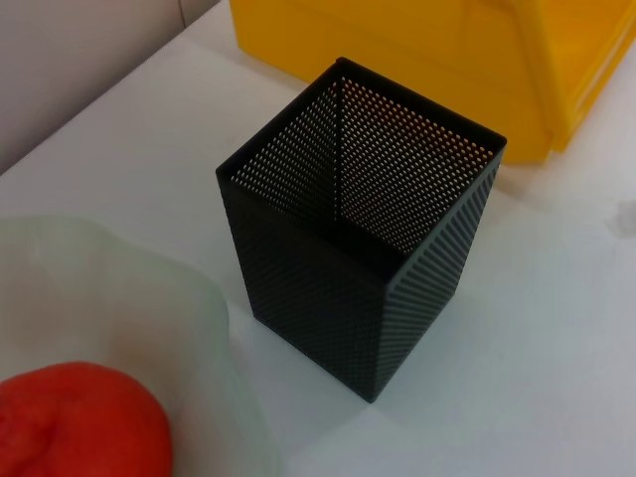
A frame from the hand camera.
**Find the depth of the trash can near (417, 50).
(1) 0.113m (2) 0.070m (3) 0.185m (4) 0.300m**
(4) 0.300m

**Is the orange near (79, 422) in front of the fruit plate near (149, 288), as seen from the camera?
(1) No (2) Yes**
(2) Yes

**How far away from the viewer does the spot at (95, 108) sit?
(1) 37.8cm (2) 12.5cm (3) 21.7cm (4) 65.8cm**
(1) 37.8cm

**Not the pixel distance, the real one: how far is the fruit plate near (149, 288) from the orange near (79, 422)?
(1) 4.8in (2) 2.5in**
(2) 2.5in

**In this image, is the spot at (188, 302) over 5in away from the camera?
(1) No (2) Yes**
(2) Yes

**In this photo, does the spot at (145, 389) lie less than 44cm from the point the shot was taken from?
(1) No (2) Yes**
(2) Yes

